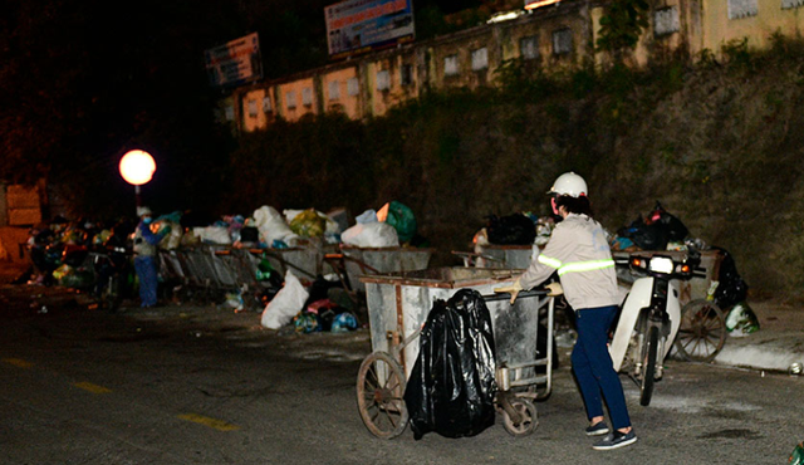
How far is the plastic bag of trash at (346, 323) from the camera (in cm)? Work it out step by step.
Edges: (331, 324), (358, 324)
Actual size ≈ 34.5 cm
Apparent size = 358 − 331 = 27 px
Focal length ≈ 910 px
Depth = focal length × actual size / apparent size = 910 × 34.5 / 27 = 1162.8 cm
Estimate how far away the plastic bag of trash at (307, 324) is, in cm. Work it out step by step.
Edges: (292, 323), (321, 323)
Actual size ≈ 36.4 cm
Apparent size = 321 − 292 = 29 px
Depth = focal length × actual size / apparent size = 910 × 36.4 / 29 = 1142.2 cm
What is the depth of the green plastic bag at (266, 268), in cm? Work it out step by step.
Edges: (265, 256), (262, 281)
Actual size ≈ 37.4 cm
Apparent size = √((265 − 262)² + (281 − 256)²) = 25 px
Depth = focal length × actual size / apparent size = 910 × 37.4 / 25 = 1361.4 cm
